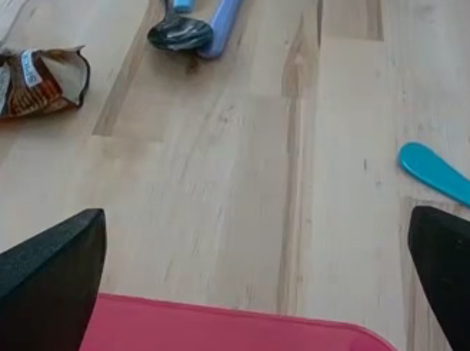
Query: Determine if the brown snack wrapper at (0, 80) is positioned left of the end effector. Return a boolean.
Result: true
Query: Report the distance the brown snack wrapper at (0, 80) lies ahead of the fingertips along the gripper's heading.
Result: about 19.4 centimeters
